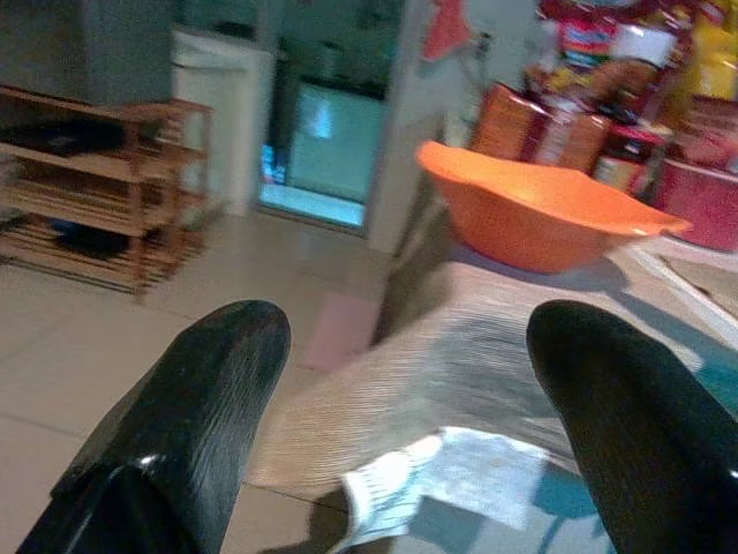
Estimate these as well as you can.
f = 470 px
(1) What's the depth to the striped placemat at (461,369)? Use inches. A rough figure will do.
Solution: The depth is 11 inches.
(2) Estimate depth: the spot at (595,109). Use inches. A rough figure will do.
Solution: The spot at (595,109) sits about 24 inches away.
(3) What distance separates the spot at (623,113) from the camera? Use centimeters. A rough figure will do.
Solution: The camera is 61 centimeters from the spot at (623,113).
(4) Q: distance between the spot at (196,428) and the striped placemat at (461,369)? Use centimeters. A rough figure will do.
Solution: Estimated: 23 centimeters.
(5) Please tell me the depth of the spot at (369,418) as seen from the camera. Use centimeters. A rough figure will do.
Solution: Maybe 27 centimeters.
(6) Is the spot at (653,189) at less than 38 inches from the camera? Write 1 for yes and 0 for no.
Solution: 1
